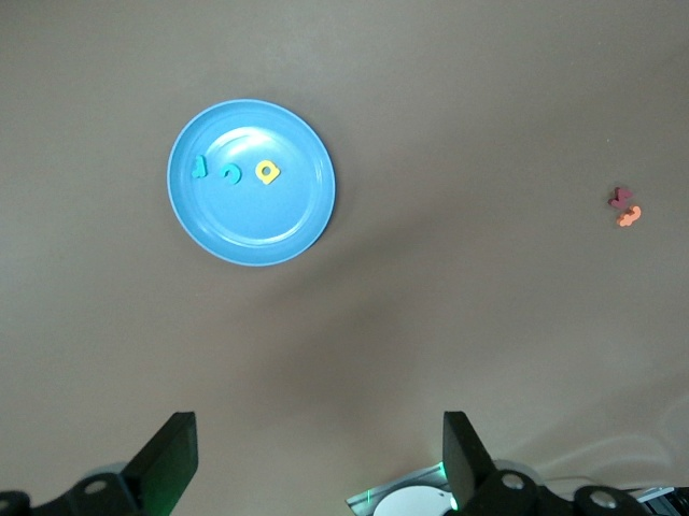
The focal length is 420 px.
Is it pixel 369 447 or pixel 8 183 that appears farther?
pixel 369 447

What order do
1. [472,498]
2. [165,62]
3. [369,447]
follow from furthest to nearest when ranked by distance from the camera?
1. [369,447]
2. [165,62]
3. [472,498]

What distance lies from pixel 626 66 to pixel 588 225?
7.67 inches

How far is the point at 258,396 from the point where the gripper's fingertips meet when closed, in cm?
49.0

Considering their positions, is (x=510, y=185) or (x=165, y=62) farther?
(x=510, y=185)

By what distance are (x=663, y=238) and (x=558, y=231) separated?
0.499ft

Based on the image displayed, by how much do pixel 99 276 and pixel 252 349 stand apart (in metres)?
0.22

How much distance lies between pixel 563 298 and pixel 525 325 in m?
0.06

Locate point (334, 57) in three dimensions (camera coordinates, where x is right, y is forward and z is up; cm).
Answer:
(-1.6, 47.5, 23.5)

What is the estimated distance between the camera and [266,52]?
0.47 meters

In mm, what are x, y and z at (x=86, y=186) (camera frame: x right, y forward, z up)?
(-321, 508, 94)

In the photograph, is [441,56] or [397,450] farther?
[397,450]

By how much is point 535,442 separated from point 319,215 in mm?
512

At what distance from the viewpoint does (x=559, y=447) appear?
678 mm

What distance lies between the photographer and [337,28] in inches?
18.32

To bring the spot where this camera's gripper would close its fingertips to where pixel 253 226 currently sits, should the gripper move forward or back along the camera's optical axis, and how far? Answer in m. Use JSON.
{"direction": "forward", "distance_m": 0.364}

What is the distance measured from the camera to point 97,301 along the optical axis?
0.56m

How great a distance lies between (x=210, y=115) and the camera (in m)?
0.47

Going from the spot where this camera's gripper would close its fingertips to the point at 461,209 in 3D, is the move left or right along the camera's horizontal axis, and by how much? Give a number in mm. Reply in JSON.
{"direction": "right", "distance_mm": 157}

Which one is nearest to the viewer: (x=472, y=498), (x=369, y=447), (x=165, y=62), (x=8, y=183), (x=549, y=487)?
(x=472, y=498)

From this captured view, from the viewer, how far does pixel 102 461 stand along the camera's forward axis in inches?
25.42

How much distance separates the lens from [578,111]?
0.51 metres

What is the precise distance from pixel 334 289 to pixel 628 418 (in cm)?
52.6

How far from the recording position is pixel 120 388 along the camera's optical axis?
1.982 feet

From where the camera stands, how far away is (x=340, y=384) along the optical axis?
618 millimetres

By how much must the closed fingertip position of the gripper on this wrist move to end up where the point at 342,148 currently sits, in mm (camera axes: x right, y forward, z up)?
(4, 344, 201)

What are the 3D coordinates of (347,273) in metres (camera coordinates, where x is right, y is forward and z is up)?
(-0.001, 0.562, -0.015)
